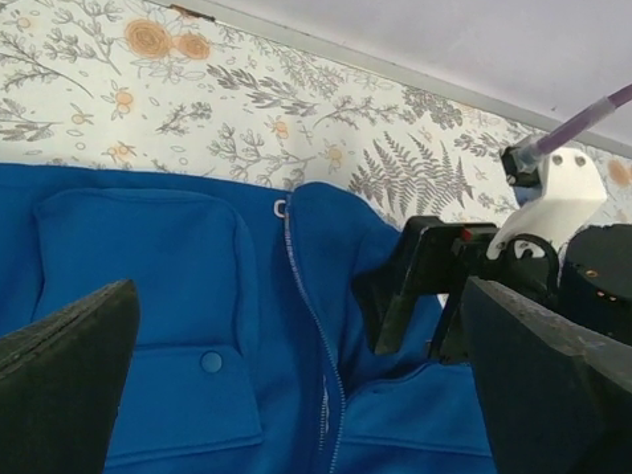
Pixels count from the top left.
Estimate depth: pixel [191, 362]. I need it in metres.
0.399

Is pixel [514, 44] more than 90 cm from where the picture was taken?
no

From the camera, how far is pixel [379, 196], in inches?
21.5

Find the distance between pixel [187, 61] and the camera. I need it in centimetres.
49.2

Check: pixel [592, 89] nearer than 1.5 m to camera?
yes

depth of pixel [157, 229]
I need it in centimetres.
41.4

